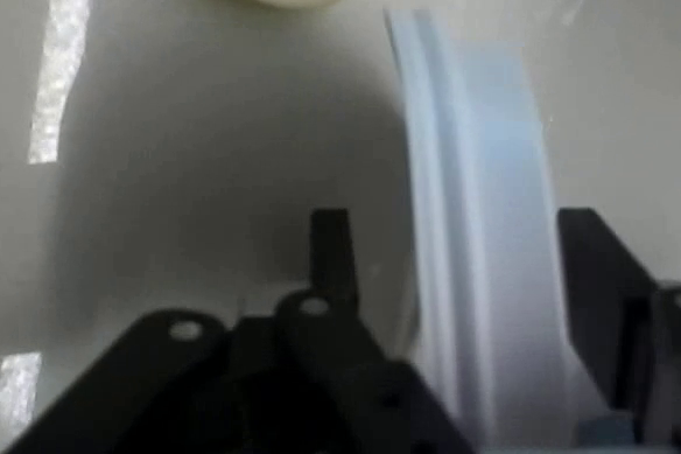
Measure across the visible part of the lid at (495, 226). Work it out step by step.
True size ≈ 2.5 cm
Opposite edges: (415, 244), (556, 213)
Size in pixels = √((556 - 415)² + (244 - 213)²) = 144 px
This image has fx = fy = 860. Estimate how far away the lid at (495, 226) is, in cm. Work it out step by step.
Distance = focal length · true size / size in pixels = 860 · 2.5 / 144 = 14.9 cm
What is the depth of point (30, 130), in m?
0.139
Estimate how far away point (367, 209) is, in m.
0.183
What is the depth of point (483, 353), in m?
0.136
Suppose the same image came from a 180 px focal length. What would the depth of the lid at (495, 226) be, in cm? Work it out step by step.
Distance = focal length · true size / size in pixels = 180 · 2.5 / 144 = 3.1 cm
